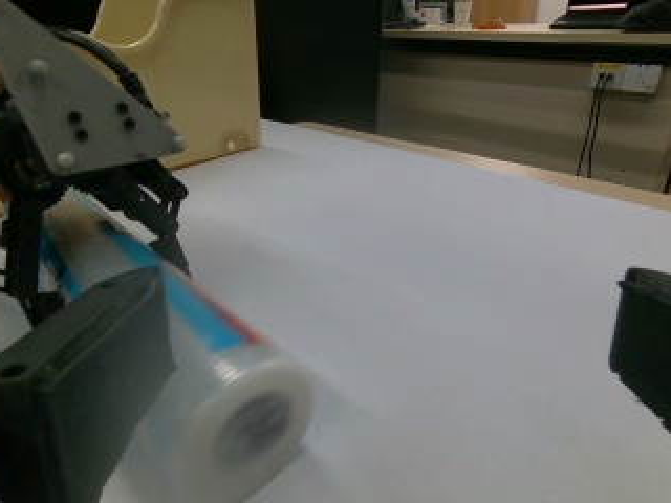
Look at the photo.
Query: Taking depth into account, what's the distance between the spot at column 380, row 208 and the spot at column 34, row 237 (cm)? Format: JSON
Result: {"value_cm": 27.1}
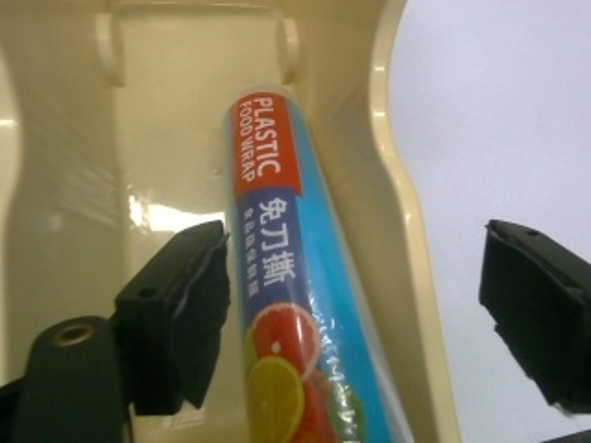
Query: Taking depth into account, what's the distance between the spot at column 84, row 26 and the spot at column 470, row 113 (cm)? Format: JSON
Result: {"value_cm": 32.2}
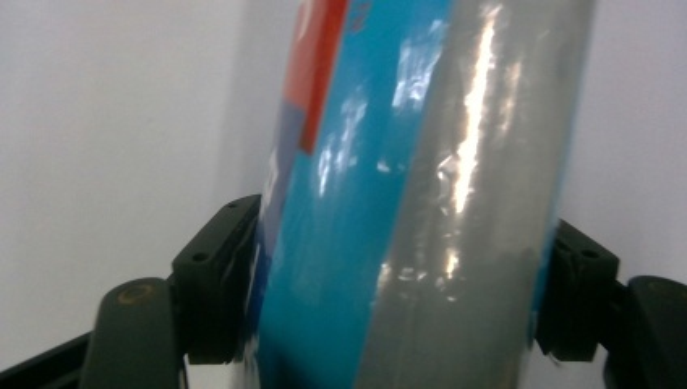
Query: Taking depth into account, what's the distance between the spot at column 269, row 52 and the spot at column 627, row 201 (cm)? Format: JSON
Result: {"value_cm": 12.1}
